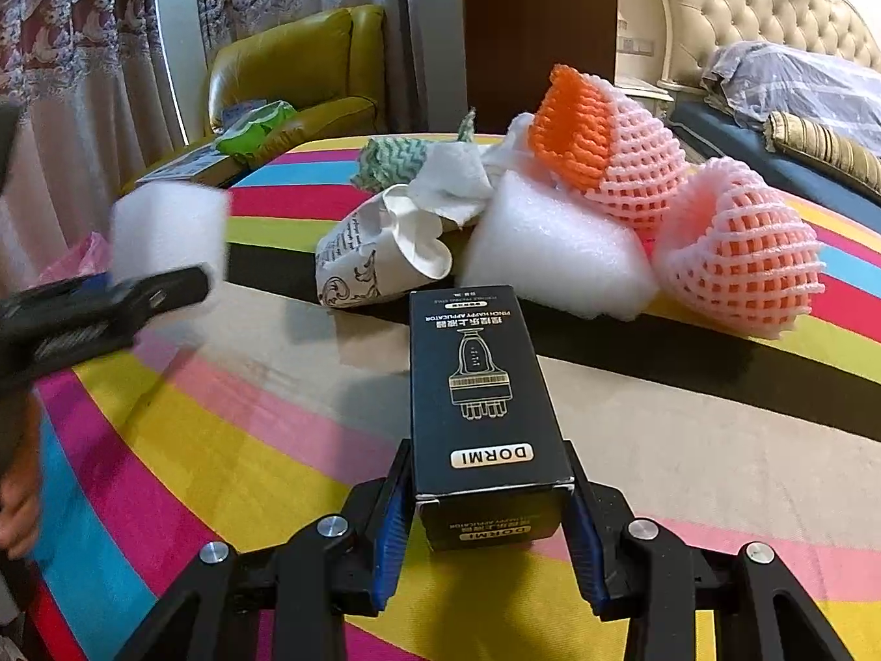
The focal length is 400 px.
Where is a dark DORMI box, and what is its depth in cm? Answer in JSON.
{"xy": [490, 460], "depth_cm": 9.3}
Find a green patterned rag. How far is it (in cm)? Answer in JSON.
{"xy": [388, 161], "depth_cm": 19.6}
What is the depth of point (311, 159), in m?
0.42
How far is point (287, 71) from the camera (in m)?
1.11
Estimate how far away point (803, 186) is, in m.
0.75
